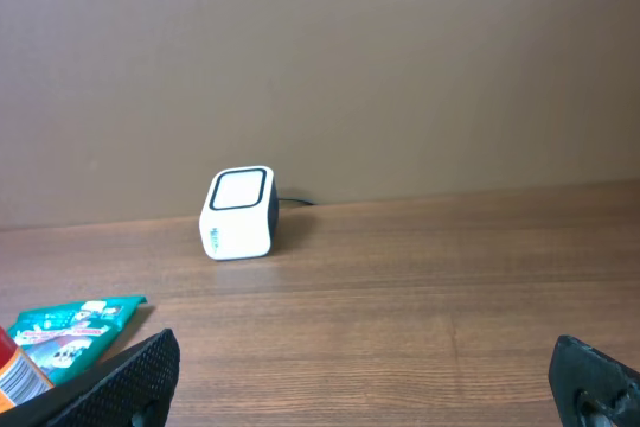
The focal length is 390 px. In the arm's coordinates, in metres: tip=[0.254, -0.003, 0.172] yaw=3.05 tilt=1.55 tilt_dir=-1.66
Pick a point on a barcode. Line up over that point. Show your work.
Barcode: at (21, 384)
Where the gripper would land: below the picture
Offset right in the picture ≈ -0.198 m
Offset up in the picture ≈ 0.077 m
Picture right, in the arm's axes = (cos(yaw), sin(yaw)) = (cos(3.05), sin(3.05)) = (-0.996, 0.091)
Picture up, in the arm's axes = (-sin(yaw), cos(yaw)) = (-0.091, -0.996)
Move = offset right × picture right + offset up × picture up = -0.198 × (-0.996, 0.091) + 0.077 × (-0.091, -0.996) = (0.190, -0.095) m
New position = tip + move = (0.254, -0.003) + (0.190, -0.095) = (0.444, -0.098) m
Distance to move = √(0.190² + (-0.095)²) = 0.212 m
Lined up to begin with (within 0.02 m)? 0.212 ≥ 0.02, so no
